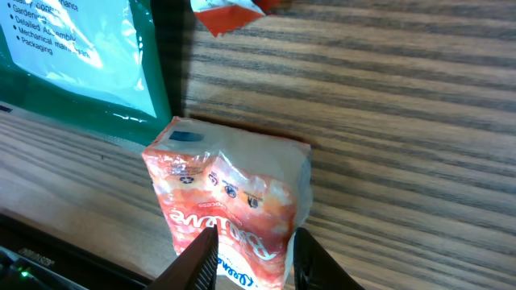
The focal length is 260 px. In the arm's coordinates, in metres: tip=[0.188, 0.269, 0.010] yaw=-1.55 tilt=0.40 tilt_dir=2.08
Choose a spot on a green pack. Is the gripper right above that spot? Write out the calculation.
Green pack: pixel (81, 76)
Where the gripper would land: (254, 240)
Offset right in the image ≈ -0.073 m
Offset up in the image ≈ 0.049 m
Image right, in the arm's axes = (cos(yaw), sin(yaw)) = (cos(-1.55), sin(-1.55)) = (0.021, -1.000)
Image up, in the arm's axes = (-sin(yaw), cos(yaw)) = (1.000, 0.021)
Move = offset right × image right + offset up × image up = -0.073 × (0.021, -1.000) + 0.049 × (1.000, 0.021) = (0.047, 0.074) m
New position = tip + move = (0.188, 0.269) + (0.047, 0.074) = (0.235, 0.343) m
Distance to move = √(0.047² + 0.074²) = 0.088 m
Lined up (within 0.02 m)? 0.088 ≥ 0.02, so no
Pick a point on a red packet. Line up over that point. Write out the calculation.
Red packet: pixel (224, 15)
Where the gripper would land: (254, 240)
Offset right in the image ≈ -0.015 m
Offset up in the image ≈ 0.071 m
Image right, in the arm's axes = (cos(yaw), sin(yaw)) = (cos(-1.55), sin(-1.55)) = (0.021, -1.000)
Image up, in the arm's axes = (-sin(yaw), cos(yaw)) = (1.000, 0.021)
Move = offset right × image right + offset up × image up = -0.015 × (0.021, -1.000) + 0.071 × (1.000, 0.021) = (0.071, 0.016) m
New position = tip + move = (0.188, 0.269) + (0.071, 0.016) = (0.259, 0.285) m
Distance to move = √(0.071² + 0.016²) = 0.073 m
Lined up before the move (within 0.02 m)? 0.073 ≥ 0.02, so no
